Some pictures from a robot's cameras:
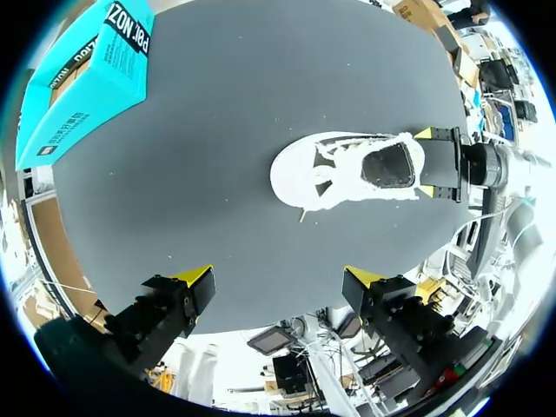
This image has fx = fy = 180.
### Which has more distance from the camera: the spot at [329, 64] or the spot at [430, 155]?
The spot at [430, 155]

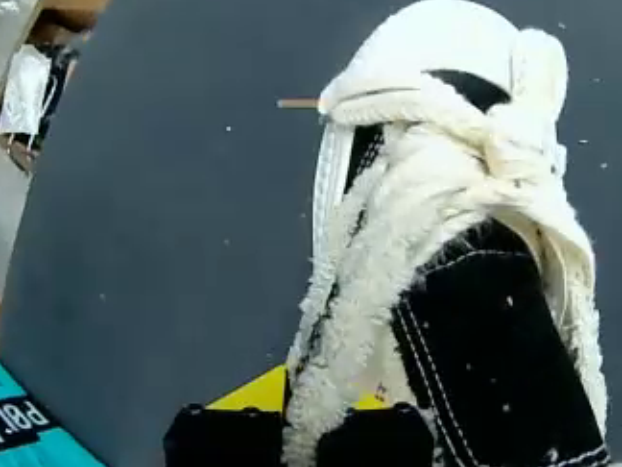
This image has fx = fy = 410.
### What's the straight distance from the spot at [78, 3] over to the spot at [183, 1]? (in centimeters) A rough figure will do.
Approx. 101 centimetres

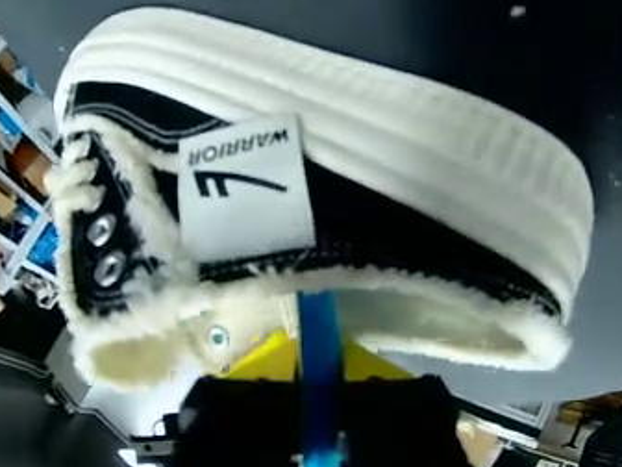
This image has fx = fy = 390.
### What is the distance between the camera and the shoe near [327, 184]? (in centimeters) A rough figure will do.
Approx. 10 centimetres

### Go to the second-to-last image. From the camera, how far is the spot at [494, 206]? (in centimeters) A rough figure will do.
Approx. 8 centimetres

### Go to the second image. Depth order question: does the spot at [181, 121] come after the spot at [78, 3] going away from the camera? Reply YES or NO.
NO

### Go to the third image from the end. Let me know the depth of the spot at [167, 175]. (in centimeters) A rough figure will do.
Approx. 23 centimetres

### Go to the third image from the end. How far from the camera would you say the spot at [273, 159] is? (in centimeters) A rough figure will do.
Approx. 25 centimetres

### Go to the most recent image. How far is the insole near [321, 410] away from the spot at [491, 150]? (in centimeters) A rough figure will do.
Approx. 7 centimetres

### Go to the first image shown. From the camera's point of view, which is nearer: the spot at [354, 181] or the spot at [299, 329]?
The spot at [354, 181]

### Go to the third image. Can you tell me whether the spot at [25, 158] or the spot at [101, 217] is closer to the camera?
The spot at [101, 217]

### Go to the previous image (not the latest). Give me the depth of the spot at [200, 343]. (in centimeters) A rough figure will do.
Approx. 29 centimetres

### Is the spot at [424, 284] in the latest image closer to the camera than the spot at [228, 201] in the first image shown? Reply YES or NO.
YES

